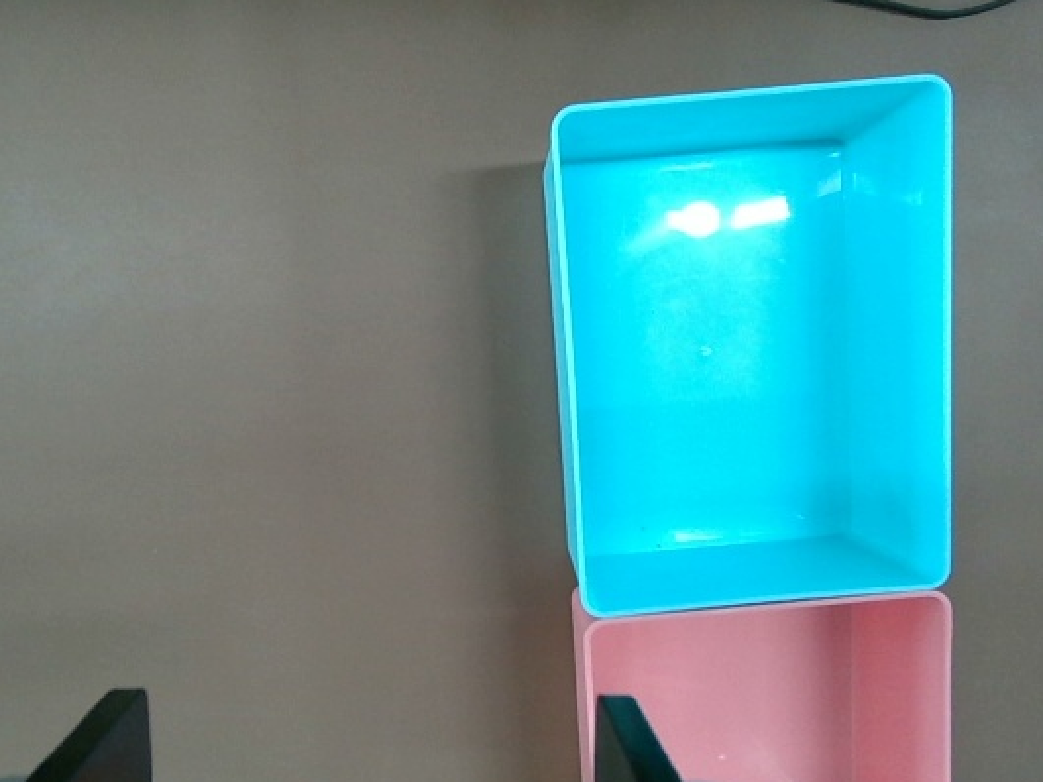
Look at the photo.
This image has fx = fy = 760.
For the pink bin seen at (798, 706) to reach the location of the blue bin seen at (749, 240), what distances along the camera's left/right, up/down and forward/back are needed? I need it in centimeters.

left: 5.4, then up: 35.8, then back: 3.4

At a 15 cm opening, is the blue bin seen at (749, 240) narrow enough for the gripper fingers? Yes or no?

no

